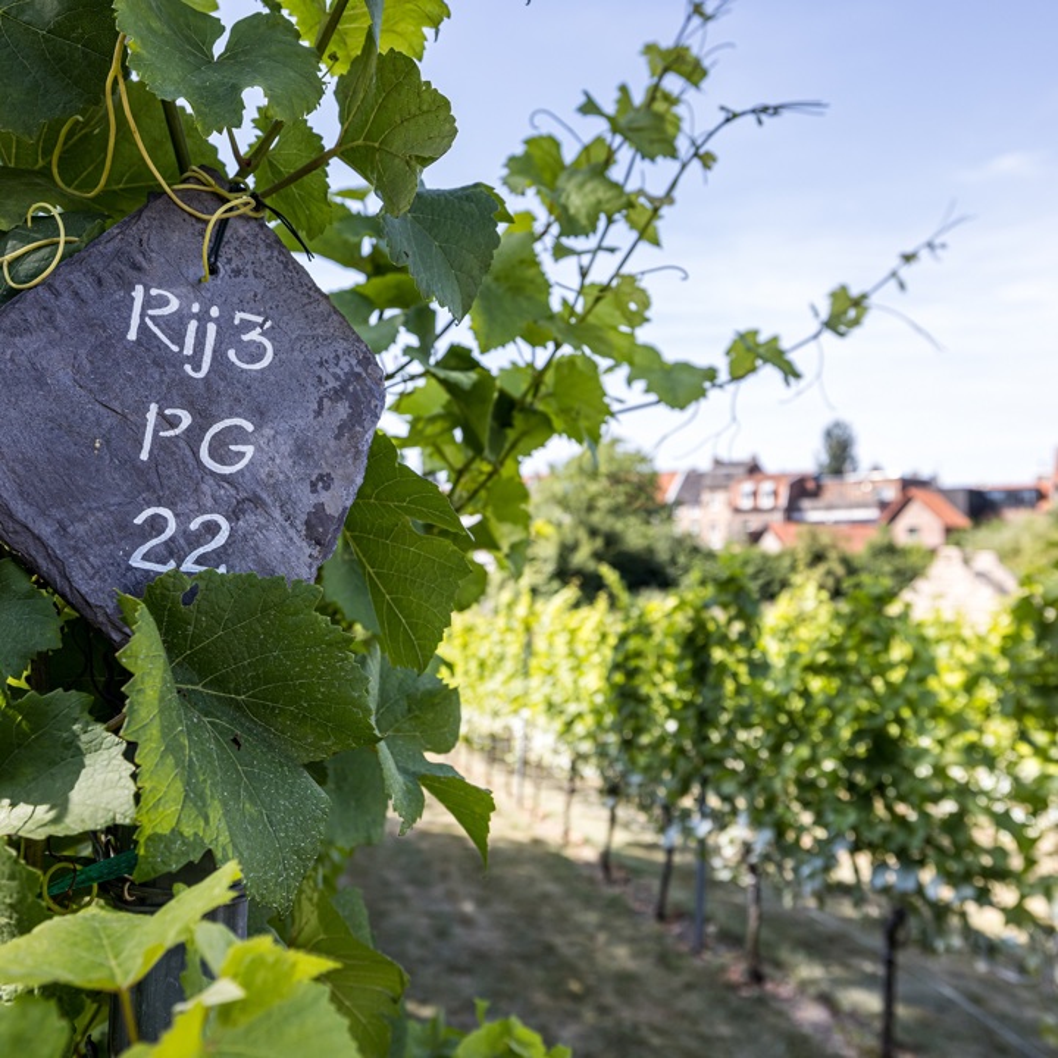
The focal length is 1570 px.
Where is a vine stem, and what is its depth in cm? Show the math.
Location: (607, 285)
Endpoints: (454, 506), (757, 106)
Apparent span = sqrt((757 - 454)^2 + (506 - 106)^2) = 502 px
Real span ≈ 38.0 cm
Depth = focal length * real span / apparent span = 1570 * 38.0 / 502 = 118.8 cm
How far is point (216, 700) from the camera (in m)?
1.089
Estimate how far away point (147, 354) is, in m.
1.093
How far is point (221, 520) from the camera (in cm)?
109.4
